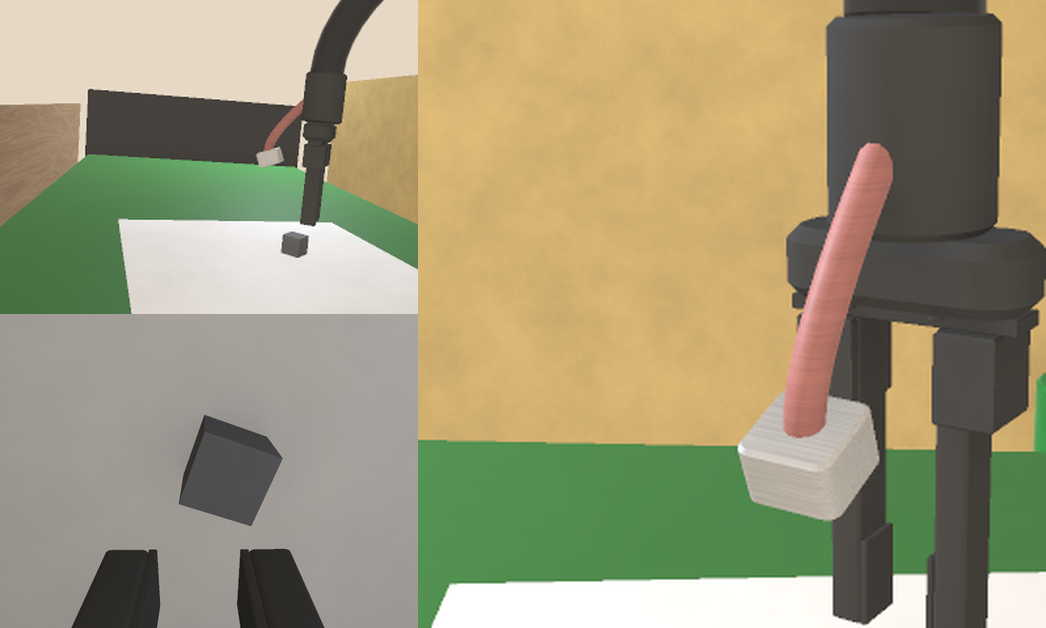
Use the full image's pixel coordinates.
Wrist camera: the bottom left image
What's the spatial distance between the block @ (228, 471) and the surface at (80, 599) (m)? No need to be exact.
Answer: 0.12 m.
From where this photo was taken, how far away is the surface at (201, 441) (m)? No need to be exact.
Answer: 0.11 m.
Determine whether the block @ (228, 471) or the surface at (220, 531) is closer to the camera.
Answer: The block @ (228, 471).
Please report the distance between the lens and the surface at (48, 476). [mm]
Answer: 145 mm.
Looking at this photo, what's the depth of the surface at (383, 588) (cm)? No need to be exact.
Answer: 17 cm.
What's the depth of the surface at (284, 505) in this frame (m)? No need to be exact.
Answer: 0.15 m.
